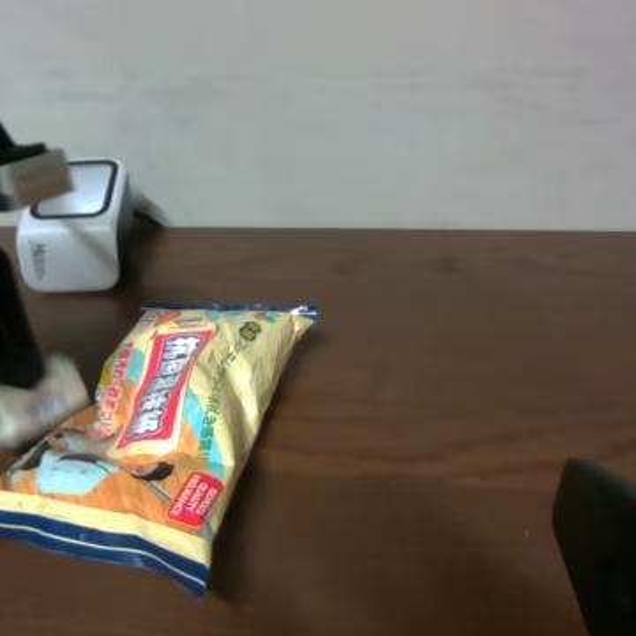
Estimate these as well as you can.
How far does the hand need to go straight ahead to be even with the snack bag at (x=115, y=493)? 12.6 centimetres
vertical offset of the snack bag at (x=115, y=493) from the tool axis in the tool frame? down: 10.6 centimetres
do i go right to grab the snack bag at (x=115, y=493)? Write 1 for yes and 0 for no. 0
